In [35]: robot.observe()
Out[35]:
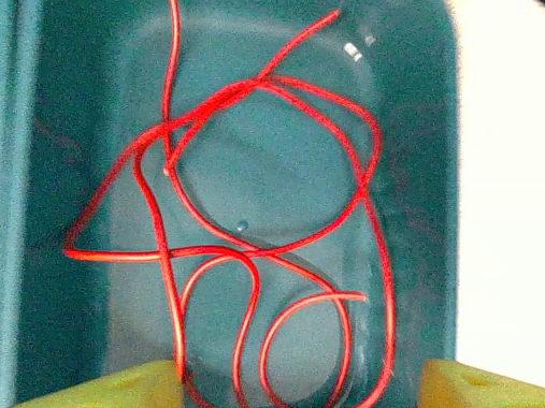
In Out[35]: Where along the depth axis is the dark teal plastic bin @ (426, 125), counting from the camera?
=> Approximately 18.4 cm.
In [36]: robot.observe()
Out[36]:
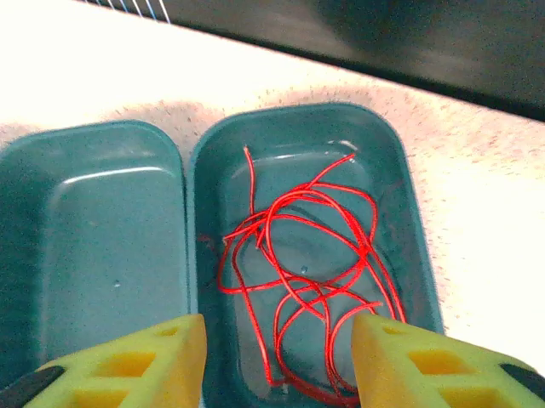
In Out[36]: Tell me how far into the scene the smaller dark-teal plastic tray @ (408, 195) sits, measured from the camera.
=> About 23.9 cm from the camera.
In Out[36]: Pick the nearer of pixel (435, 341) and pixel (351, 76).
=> Pretty sure it's pixel (435, 341).
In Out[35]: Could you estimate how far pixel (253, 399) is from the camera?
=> Close to 20.6 cm.
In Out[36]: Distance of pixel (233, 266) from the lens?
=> Depth: 29.0 cm.
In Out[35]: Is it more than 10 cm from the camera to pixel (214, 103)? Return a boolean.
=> true
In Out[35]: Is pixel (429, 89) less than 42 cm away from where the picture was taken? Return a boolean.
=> true
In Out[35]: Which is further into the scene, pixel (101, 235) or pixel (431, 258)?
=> Pixel (101, 235) is the farther one.
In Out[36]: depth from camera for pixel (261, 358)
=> I'd estimate 27.1 cm.
